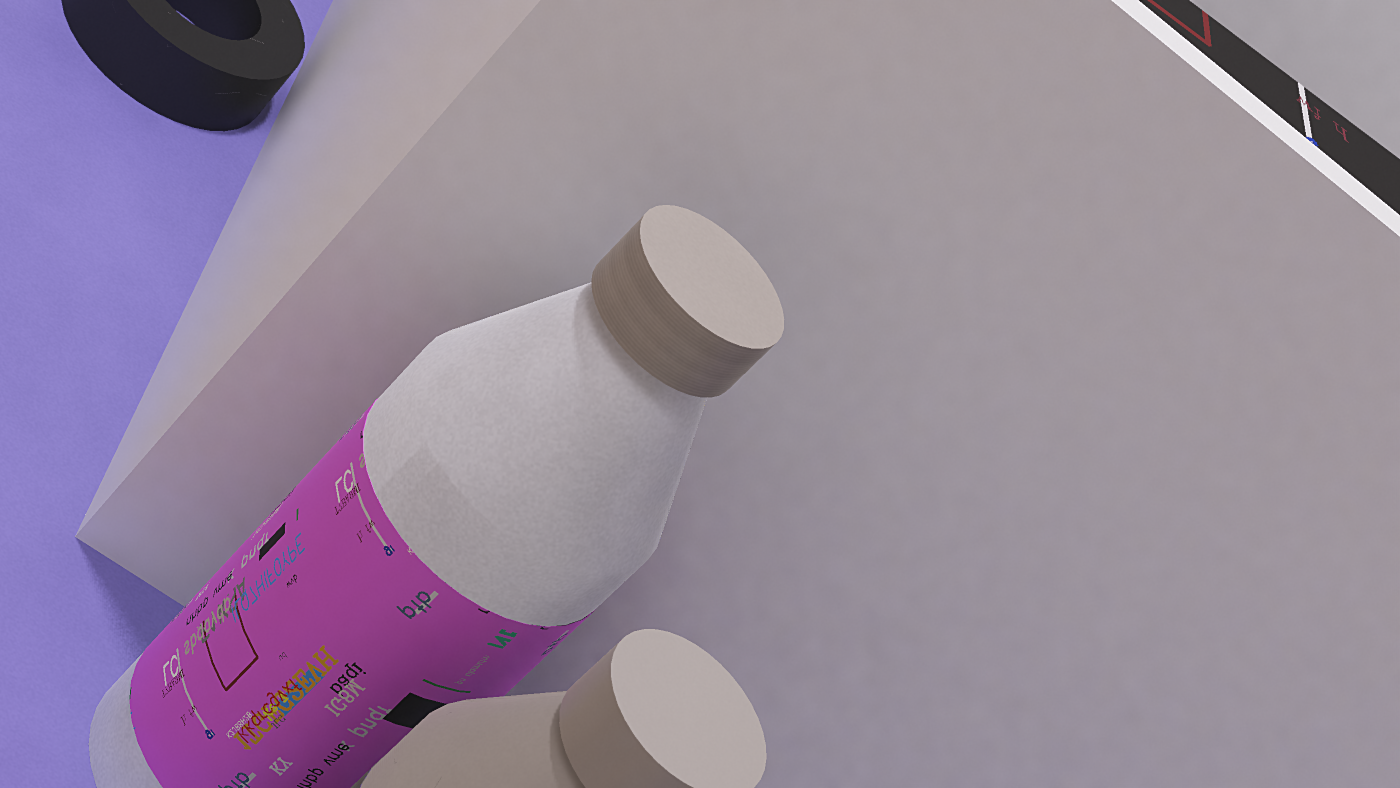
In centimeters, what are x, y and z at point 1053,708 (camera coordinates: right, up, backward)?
(7.0, -6.2, -52.3)

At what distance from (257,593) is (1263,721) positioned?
0.200 m

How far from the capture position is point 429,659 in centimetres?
44.7

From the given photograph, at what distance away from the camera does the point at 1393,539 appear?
1.611 ft

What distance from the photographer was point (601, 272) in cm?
42.7

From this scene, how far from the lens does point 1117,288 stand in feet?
1.528

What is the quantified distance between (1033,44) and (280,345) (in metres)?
0.152

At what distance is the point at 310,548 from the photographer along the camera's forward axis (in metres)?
0.450

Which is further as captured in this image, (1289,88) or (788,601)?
(1289,88)

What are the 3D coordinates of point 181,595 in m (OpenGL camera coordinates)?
(-0.104, -0.041, -0.529)

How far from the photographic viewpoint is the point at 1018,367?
0.478 m

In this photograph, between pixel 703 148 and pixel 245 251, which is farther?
pixel 245 251

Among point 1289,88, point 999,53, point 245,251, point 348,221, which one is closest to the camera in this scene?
point 999,53

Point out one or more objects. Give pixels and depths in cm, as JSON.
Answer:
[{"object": "bottle", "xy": [449, 526], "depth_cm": 43.2}]

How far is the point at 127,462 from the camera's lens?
524 mm

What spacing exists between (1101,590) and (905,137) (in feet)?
0.346

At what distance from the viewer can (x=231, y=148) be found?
0.642 m

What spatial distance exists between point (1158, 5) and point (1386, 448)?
152 millimetres
